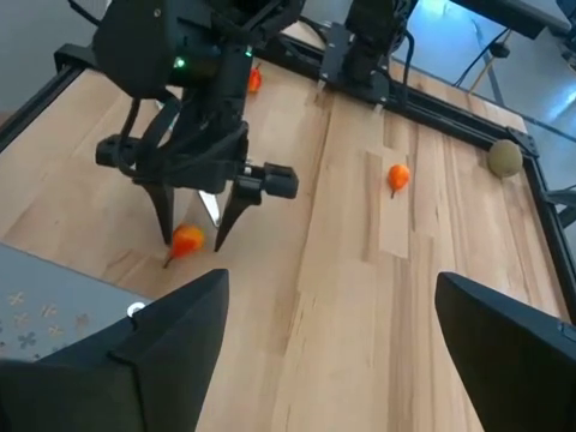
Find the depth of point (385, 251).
48.9 centimeters.
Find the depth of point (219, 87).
31.0 centimeters.
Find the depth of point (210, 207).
44.8 centimeters.
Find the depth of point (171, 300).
8.3 centimeters.
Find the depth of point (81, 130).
45.9 centimeters.
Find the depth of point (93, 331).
19.1 centimeters.
